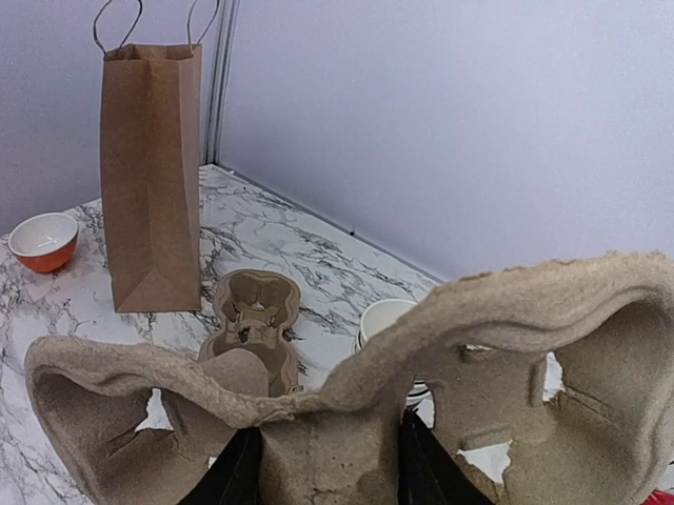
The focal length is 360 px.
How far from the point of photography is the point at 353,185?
705 millimetres

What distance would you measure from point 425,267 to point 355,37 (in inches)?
17.81

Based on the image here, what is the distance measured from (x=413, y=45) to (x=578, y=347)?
591 millimetres

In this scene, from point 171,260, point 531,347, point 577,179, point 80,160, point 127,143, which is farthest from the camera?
point 80,160

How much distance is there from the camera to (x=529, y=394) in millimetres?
90

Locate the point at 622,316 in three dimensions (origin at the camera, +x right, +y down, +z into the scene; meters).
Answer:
(0.076, 0.017, 0.071)

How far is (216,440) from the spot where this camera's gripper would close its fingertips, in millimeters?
44

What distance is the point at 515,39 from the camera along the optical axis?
1.450ft

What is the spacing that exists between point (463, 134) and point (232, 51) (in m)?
0.57

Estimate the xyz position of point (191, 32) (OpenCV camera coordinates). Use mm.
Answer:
(-304, -483, 668)

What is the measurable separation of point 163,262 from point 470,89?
1.698ft

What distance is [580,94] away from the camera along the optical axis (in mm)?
416

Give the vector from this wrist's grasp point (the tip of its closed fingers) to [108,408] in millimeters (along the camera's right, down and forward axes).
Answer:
(-77, 3, 8)

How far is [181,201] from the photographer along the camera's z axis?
1.206 ft

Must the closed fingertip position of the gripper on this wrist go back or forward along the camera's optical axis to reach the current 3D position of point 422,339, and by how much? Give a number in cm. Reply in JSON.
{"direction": "back", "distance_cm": 3.5}

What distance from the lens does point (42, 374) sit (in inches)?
3.14

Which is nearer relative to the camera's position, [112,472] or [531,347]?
[531,347]

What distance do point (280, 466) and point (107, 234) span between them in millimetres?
372

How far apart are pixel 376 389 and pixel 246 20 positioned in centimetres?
86.6

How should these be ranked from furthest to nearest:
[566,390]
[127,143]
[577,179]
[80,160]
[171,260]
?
[80,160]
[577,179]
[171,260]
[127,143]
[566,390]

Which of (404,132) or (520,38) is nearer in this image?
(520,38)

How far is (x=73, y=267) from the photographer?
45.8cm

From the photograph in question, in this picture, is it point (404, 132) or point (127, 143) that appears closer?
point (127, 143)

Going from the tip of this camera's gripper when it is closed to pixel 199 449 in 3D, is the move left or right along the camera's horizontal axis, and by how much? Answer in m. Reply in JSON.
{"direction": "left", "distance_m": 0.048}

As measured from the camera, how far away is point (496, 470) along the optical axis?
33.3 cm

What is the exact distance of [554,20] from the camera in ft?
1.29

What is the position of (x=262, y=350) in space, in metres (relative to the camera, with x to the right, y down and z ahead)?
(-0.072, 0.112, 0.387)
